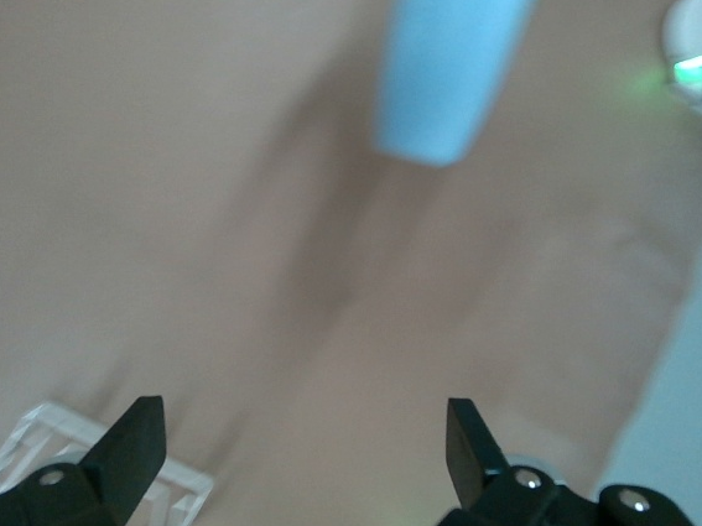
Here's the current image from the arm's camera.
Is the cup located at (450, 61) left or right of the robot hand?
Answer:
right
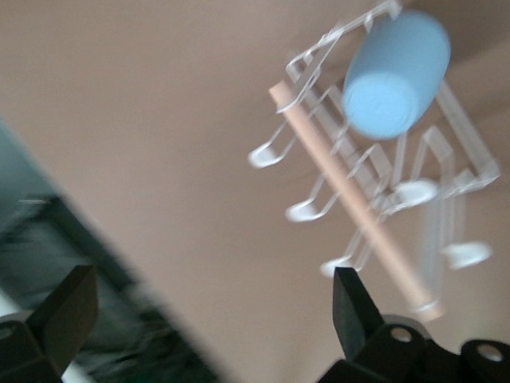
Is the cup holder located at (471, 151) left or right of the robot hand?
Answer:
right
